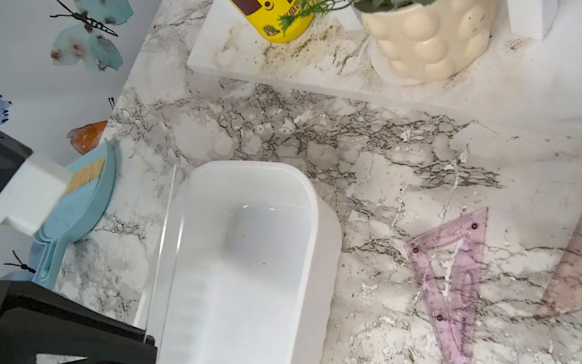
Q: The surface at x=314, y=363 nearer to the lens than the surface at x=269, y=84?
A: yes
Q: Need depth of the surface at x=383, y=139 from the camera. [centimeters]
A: approximately 33.8 cm
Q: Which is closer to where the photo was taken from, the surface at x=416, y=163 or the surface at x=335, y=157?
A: the surface at x=416, y=163
